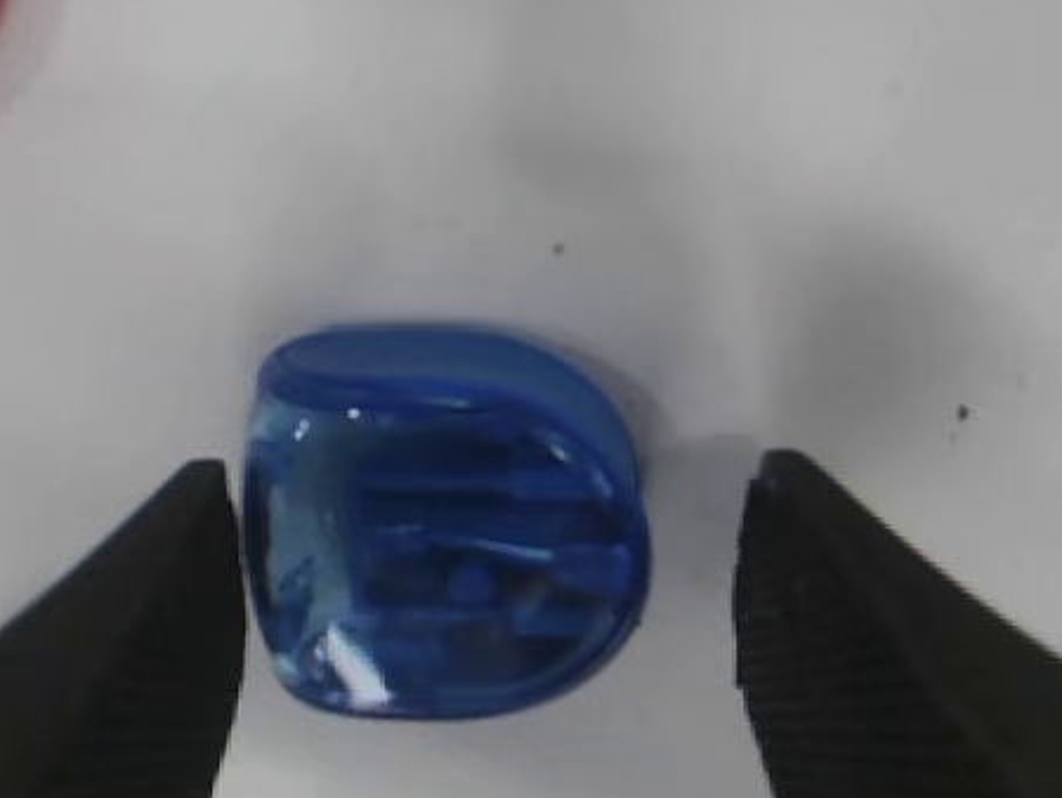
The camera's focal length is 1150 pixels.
> Can I get the width of the blue pencil sharpener near <444, 525>?
A: 40 mm
B: 10 mm
C: 25 mm
D: 16 mm
A
> I'd like the distance from the camera to the blue pencil sharpener near <444, 525>.
A: 55 mm
B: 112 mm
C: 226 mm
B
